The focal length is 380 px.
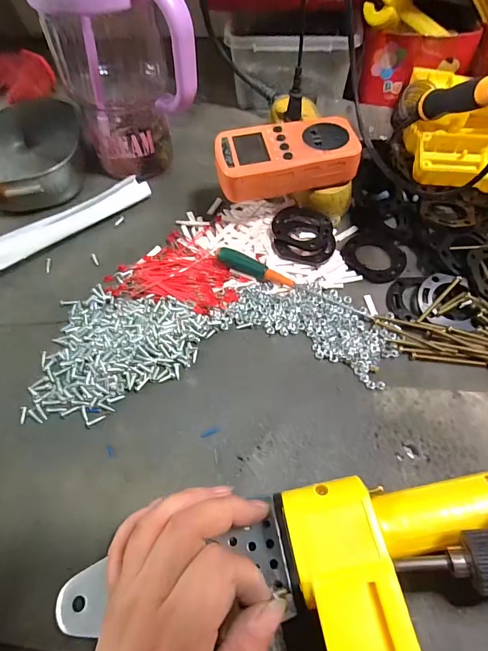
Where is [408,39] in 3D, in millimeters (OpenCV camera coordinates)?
(194, -338, 450)

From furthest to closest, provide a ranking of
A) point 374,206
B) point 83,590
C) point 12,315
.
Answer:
point 374,206 → point 12,315 → point 83,590

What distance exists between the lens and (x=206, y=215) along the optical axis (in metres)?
0.407

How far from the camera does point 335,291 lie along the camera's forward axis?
343 mm

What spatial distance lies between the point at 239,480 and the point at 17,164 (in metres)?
0.467

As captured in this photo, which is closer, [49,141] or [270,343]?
[270,343]

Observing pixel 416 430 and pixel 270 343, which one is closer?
pixel 416 430

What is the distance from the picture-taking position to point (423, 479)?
9.94 inches

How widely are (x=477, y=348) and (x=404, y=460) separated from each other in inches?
4.47

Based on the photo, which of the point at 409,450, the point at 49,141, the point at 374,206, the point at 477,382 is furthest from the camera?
the point at 49,141

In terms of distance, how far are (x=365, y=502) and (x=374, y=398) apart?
3.82 inches

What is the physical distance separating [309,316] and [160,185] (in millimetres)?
239

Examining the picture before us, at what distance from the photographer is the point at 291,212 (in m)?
0.373

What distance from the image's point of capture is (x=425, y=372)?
299 mm

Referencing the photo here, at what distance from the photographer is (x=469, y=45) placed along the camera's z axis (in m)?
0.447

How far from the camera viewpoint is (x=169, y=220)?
1.341 feet

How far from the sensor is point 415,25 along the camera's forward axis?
18.22 inches

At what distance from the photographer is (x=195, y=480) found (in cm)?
26.4

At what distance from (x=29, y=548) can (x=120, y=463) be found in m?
0.072

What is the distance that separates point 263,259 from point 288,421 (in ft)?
0.509

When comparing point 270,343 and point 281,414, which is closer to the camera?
point 281,414

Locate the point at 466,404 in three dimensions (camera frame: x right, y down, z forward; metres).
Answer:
(0.165, 0.059, 0.282)

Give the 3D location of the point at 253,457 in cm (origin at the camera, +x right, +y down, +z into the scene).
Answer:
(0.7, 9.4, 27.0)
